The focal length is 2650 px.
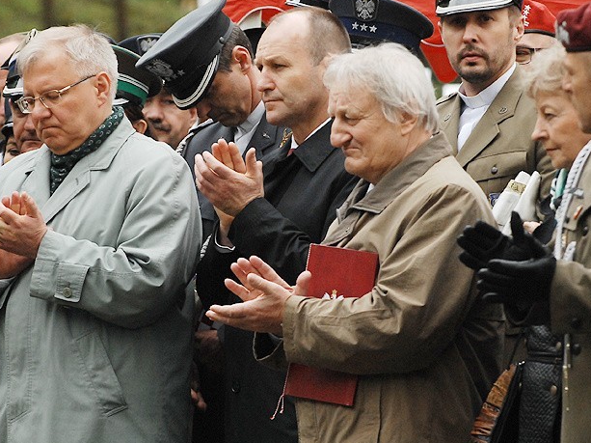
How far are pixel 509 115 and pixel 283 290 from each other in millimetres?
2164

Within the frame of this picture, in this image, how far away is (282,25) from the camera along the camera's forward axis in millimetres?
9994

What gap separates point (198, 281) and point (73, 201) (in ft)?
1.78

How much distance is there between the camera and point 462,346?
26.8 feet

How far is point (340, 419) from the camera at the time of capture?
26.1 feet

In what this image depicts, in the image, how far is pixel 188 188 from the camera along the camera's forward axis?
961 centimetres

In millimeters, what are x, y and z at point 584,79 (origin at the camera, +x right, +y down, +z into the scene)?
(765, -375, 7005)

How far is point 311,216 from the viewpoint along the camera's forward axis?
9.37 metres

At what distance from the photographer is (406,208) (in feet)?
26.4

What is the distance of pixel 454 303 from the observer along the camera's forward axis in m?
7.80

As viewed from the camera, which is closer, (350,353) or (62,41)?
(350,353)

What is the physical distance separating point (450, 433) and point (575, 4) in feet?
19.0

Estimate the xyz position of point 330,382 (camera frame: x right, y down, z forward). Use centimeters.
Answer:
(11, 49, 806)

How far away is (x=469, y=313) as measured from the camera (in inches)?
319

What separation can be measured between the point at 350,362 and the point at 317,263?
49 centimetres

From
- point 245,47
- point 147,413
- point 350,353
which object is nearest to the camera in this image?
point 350,353

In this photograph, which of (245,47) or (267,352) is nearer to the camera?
(267,352)

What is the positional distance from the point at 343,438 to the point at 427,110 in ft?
3.76

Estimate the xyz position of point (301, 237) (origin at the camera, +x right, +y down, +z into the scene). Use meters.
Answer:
(0.02, 0.06, 9.04)

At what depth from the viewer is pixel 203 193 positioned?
9.07m

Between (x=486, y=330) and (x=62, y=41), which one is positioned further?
(x=62, y=41)

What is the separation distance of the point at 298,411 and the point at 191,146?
3675 millimetres

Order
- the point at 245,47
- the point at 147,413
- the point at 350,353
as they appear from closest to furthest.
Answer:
the point at 350,353 → the point at 147,413 → the point at 245,47
